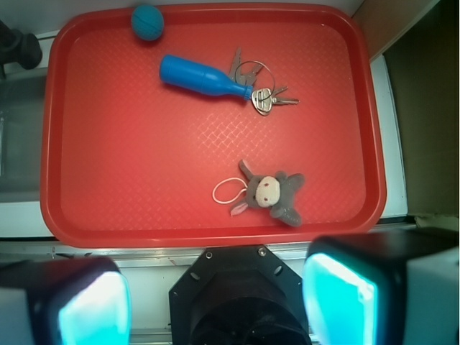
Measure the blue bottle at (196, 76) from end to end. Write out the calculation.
Physical span ≈ 12.2 cm
Edges: (160, 66), (251, 93)
Span in pixels = √((251 − 160)² + (93 − 66)²) = 95 px
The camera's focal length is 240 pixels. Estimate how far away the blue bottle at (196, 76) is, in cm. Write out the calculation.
Depth = focal length × physical span / span in pixels = 240 × 12.2 / 95 = 30.8 cm
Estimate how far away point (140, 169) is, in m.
0.32
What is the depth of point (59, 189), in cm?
31.1
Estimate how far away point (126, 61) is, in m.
0.33
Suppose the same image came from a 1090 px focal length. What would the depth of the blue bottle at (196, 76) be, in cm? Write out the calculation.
Depth = focal length × physical span / span in pixels = 1090 × 12.2 / 95 = 140.0 cm
